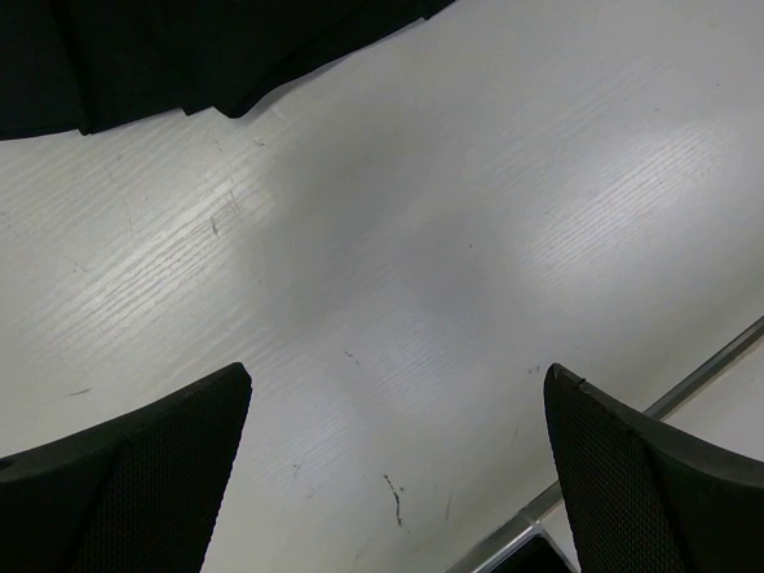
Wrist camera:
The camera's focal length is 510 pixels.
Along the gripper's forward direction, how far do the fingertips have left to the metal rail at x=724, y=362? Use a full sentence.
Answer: The axial distance from the jaws to the metal rail at x=724, y=362 is 4.9 in.
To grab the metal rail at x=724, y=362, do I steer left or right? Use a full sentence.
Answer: The side of the gripper that the metal rail at x=724, y=362 is on is the right.
